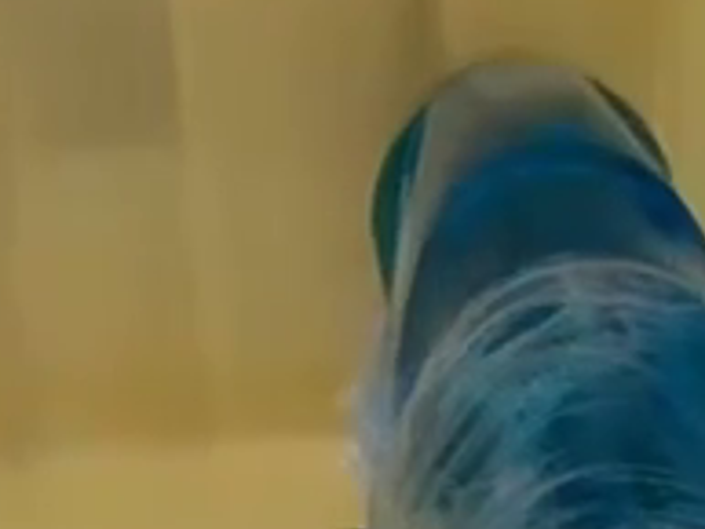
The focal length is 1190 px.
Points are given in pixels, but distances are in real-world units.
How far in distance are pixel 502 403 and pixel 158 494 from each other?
13.9 centimetres

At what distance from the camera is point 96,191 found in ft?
0.691

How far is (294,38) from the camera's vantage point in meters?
0.201

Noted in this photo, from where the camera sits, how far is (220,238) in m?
0.211

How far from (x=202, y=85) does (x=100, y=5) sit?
0.020 m

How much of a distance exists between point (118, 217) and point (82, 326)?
0.021m

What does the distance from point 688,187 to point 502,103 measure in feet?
0.137

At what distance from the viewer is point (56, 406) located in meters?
0.222

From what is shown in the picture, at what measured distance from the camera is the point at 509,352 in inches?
4.04

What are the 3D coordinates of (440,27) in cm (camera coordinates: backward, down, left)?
(-19.8, -3.9, -1.5)

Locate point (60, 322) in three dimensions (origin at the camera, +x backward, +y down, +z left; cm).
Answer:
(-21.7, 1.1, 5.0)

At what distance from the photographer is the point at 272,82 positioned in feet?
0.666

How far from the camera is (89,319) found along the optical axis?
0.712 feet

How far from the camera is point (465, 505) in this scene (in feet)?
0.301

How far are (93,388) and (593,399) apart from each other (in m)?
0.143

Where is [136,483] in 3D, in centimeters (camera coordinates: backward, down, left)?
(-22.5, 4.1, 3.9)

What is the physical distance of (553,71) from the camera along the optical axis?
0.193m
